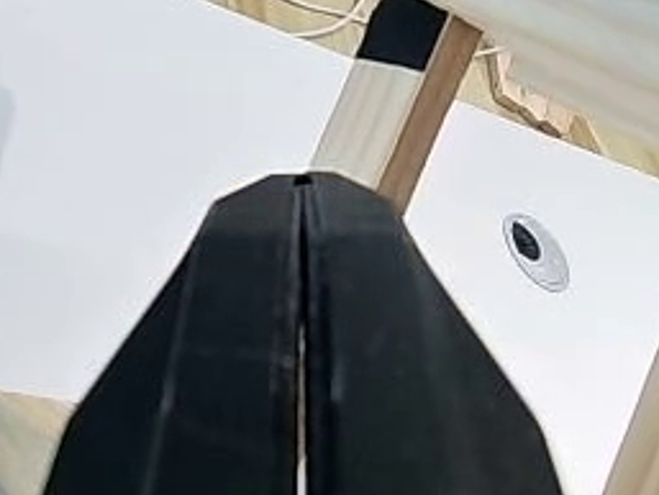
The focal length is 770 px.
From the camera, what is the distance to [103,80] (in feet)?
1.19

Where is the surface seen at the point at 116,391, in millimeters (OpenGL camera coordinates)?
(-18, -12, -67)

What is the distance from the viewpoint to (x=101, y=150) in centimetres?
34.2

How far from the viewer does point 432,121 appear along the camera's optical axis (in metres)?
0.14

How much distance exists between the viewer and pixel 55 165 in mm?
323

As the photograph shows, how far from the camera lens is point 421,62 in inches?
5.72

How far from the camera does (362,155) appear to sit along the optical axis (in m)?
0.15

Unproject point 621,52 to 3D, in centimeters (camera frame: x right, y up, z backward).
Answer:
(4.0, 2.7, -10.6)

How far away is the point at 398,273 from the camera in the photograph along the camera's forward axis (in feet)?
0.26

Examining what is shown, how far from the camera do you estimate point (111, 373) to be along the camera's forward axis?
0.07 meters

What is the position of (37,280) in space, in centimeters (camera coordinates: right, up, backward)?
(-11.1, -1.2, -29.2)

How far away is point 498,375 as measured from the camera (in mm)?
70
